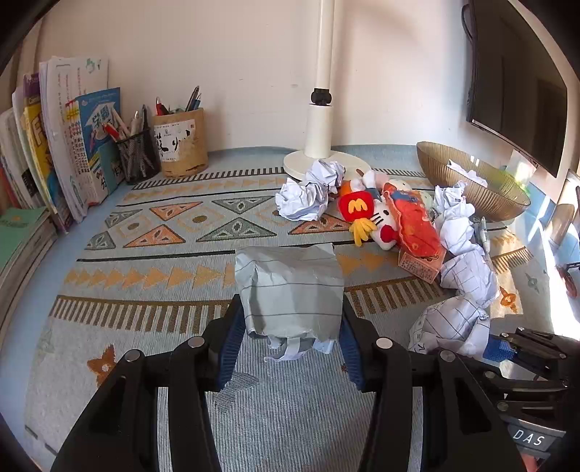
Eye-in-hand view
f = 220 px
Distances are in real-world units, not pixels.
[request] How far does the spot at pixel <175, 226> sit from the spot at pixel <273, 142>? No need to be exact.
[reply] 0.29 metres
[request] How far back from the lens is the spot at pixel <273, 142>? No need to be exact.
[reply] 0.44 metres
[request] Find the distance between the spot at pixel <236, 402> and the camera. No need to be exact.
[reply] 0.11 metres
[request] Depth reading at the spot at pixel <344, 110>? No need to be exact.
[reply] 0.41 metres
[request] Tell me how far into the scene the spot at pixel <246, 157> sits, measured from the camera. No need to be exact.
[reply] 0.43 metres
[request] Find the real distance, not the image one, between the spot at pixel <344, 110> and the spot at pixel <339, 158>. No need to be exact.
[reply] 0.12 metres
